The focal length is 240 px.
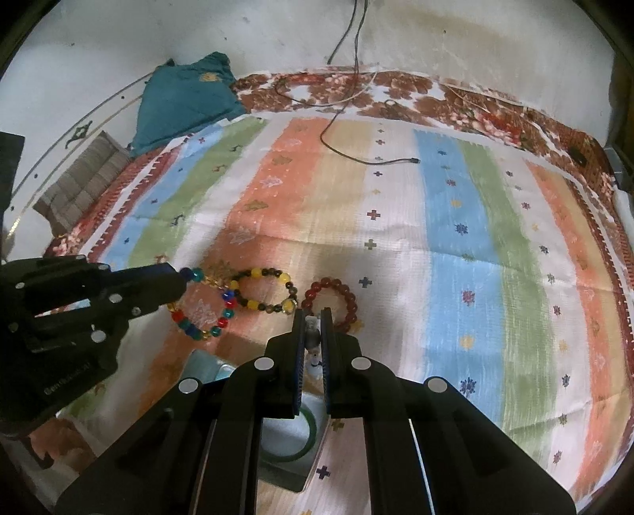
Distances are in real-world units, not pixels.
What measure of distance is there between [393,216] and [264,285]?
0.694 feet

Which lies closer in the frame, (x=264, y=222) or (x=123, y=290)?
(x=123, y=290)

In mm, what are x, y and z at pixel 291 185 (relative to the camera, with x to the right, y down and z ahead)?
(-43, -129, 413)

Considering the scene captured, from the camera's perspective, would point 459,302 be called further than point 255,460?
Yes

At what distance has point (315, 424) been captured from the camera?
20.0 cm

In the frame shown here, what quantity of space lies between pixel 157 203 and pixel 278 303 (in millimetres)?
372

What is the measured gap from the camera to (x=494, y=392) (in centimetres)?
19.4

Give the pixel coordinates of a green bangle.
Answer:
(311, 436)

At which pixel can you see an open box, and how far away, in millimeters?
(293, 444), 192 millimeters

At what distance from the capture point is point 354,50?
64.1 centimetres

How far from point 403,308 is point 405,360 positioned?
0.063 metres

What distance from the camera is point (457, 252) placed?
0.302 metres

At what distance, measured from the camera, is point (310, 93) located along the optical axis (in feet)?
2.145

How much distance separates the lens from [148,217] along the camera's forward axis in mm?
411

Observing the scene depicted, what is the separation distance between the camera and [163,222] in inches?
15.51

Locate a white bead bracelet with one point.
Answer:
[313, 337]

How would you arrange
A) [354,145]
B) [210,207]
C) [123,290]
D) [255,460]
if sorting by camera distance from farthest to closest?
[354,145]
[210,207]
[123,290]
[255,460]

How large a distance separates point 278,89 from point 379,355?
34.07 inches

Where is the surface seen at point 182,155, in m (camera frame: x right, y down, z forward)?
(-0.358, -0.279, 0.539)

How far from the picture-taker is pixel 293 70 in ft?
2.483
